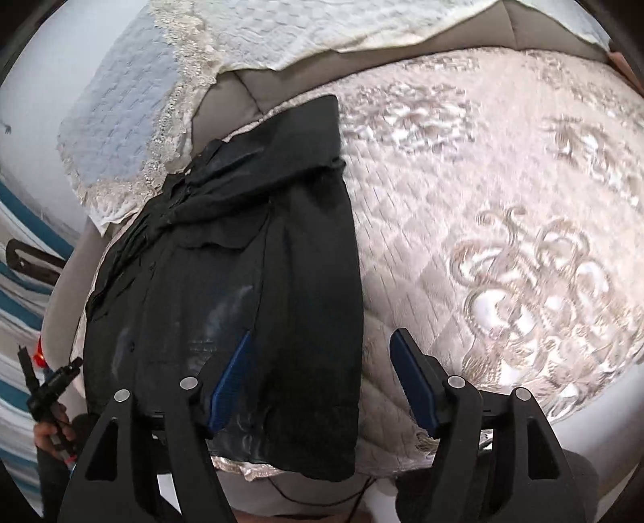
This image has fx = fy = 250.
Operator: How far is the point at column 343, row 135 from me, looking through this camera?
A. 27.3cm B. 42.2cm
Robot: A
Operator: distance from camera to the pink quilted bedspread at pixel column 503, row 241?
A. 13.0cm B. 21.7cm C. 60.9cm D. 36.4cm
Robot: A
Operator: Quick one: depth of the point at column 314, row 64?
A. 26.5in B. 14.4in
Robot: B
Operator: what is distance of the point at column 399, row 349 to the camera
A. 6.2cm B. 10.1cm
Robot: B
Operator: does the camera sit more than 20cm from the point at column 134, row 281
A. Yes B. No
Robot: A
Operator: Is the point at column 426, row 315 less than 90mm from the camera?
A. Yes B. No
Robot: B
